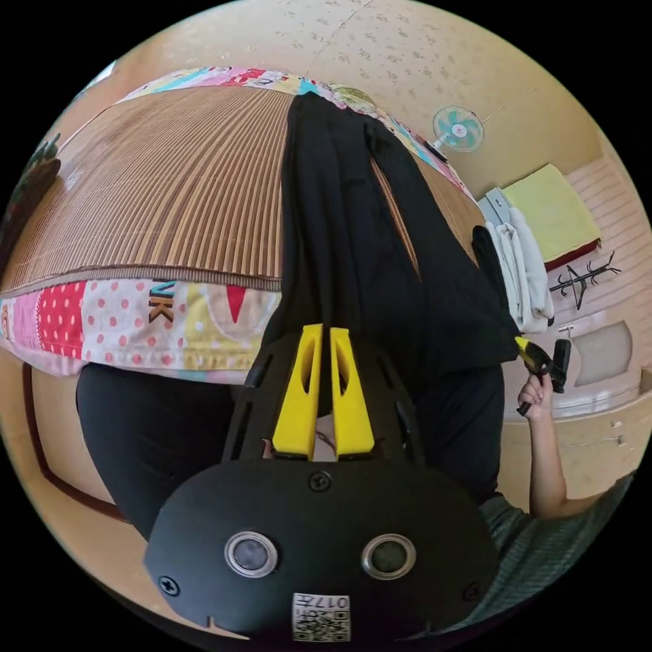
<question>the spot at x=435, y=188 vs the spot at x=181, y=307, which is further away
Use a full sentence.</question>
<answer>Of the spot at x=435, y=188 and the spot at x=181, y=307, the more remote from the camera is the spot at x=435, y=188.</answer>
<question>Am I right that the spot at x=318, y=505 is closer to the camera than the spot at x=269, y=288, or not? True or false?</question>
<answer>true</answer>
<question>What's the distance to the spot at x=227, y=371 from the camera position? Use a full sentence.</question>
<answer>From the look of it, the spot at x=227, y=371 is 193 millimetres from the camera.</answer>
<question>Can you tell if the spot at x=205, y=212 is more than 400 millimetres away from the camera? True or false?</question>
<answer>false</answer>
